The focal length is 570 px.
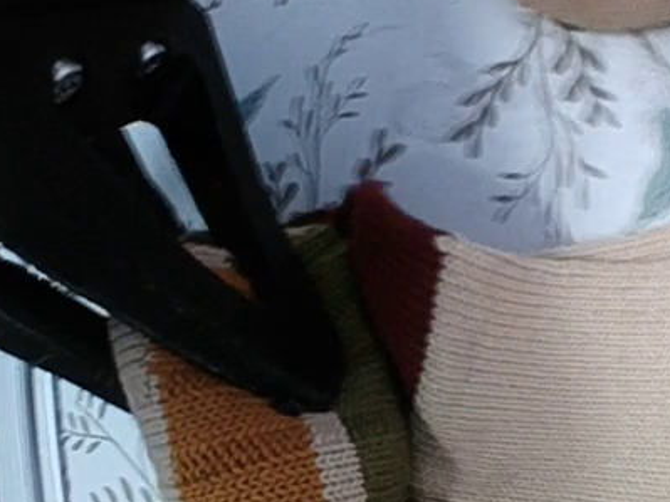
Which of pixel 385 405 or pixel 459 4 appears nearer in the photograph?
pixel 385 405

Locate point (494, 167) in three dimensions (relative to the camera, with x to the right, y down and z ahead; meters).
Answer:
(0.033, -0.017, 0.113)

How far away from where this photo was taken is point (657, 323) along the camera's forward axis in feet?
0.29

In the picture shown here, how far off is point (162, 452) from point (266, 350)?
2.1cm

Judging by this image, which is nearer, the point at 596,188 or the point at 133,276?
the point at 133,276

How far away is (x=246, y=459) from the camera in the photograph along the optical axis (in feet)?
0.24

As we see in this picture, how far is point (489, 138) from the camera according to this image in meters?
0.12

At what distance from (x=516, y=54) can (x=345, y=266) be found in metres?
0.06

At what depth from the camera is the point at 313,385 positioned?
8.1 centimetres

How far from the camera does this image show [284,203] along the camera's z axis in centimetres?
13.6

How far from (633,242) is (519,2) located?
6.1 centimetres

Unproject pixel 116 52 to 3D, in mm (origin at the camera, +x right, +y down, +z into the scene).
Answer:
(-33, -31, 80)

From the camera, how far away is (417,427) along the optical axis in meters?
0.10

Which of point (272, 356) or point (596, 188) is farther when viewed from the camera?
point (596, 188)

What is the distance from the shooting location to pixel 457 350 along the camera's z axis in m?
0.09

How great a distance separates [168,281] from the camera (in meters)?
0.07

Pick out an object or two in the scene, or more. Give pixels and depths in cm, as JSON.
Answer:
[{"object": "beige leg", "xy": [612, 423], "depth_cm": 8.4}]

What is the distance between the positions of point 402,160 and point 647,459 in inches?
3.06
